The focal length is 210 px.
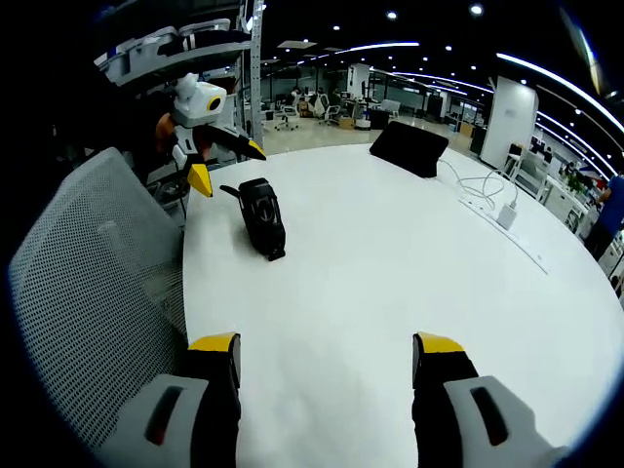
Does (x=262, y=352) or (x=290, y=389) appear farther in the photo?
(x=262, y=352)

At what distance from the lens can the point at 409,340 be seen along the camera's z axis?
0.184 m

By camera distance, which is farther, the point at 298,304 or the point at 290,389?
the point at 298,304

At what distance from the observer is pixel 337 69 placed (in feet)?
14.708

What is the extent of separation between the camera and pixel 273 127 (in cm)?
419.6

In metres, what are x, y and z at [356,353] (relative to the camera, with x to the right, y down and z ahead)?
(0.035, 0.110, 0.178)

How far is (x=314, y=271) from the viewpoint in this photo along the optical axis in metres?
0.257

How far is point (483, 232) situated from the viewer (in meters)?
0.330

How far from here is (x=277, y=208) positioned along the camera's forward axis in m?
0.259

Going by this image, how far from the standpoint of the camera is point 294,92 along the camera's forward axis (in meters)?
4.562

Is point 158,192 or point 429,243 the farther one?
point 158,192

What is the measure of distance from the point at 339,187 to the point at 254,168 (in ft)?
0.817

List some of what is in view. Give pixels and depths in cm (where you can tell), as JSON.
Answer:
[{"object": "tape measure", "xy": [260, 215], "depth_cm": 24.7}, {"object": "mesh chair", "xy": [89, 321]}]

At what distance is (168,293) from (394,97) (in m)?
6.516

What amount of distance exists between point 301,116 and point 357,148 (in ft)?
16.805

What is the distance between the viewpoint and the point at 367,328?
19.9 centimetres

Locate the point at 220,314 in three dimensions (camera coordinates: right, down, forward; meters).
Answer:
(-0.112, 0.084, 0.203)

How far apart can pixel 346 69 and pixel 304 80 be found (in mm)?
1273
